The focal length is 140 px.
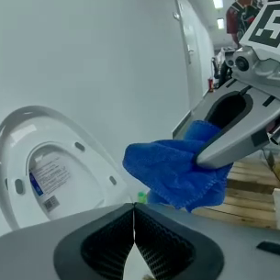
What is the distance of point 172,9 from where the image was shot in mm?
1405

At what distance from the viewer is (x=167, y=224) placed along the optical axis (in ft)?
0.246

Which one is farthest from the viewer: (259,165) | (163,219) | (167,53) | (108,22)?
(167,53)

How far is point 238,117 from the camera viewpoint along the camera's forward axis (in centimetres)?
12.2

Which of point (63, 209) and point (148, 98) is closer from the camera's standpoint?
point (63, 209)

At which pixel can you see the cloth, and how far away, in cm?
(175, 173), 14.5 cm

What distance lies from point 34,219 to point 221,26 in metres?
5.730

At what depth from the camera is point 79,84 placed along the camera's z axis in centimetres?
57.6

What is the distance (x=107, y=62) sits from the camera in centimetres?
69.6

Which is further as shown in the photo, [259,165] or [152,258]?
[259,165]

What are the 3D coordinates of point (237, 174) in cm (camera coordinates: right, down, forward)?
(80.9, 28.8, 101.9)

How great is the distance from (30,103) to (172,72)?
142.3 cm

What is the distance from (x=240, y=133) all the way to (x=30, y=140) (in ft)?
1.633

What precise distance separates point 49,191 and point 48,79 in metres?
0.421

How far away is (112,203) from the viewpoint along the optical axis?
20.02 inches

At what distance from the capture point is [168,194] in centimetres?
14.5

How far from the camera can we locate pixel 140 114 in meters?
1.002

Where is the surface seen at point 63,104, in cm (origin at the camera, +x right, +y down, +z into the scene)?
(-31.8, -14.5, 52.4)
